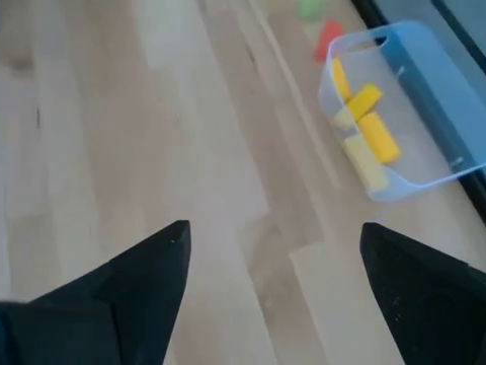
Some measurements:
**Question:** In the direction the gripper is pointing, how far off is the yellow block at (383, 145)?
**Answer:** About 289 mm.

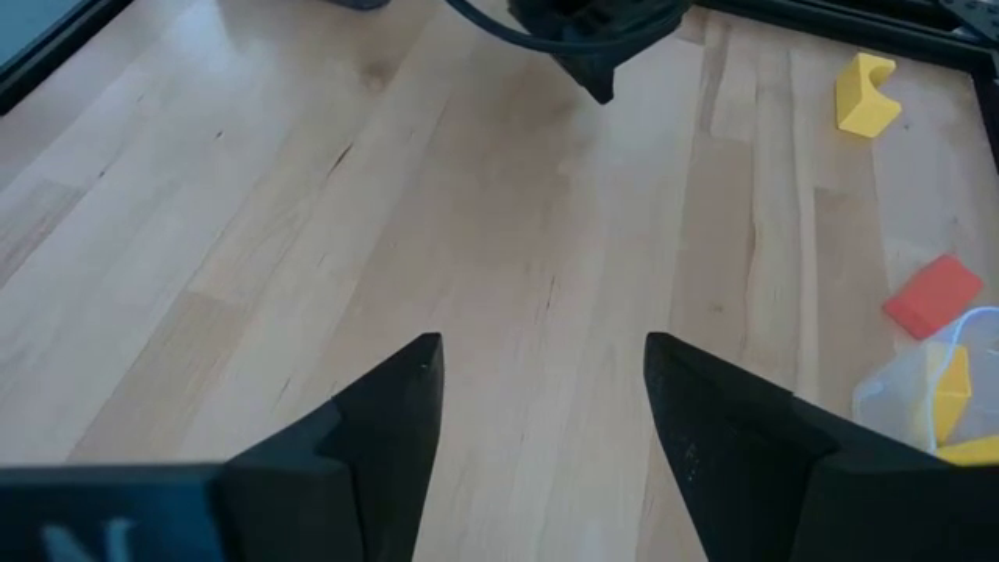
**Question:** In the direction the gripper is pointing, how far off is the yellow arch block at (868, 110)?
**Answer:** About 324 mm.

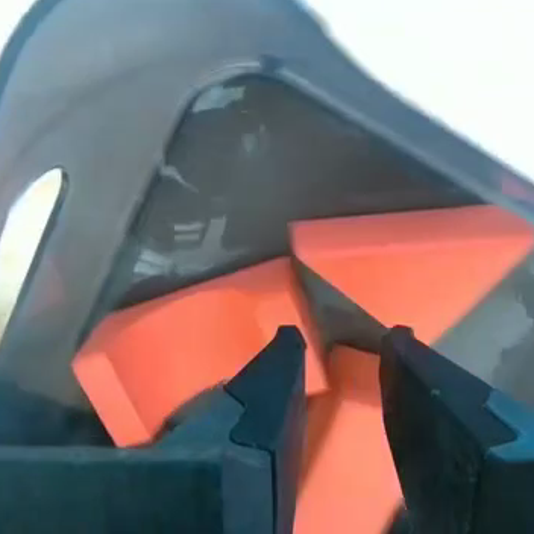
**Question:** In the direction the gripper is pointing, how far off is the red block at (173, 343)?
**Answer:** About 21 mm.

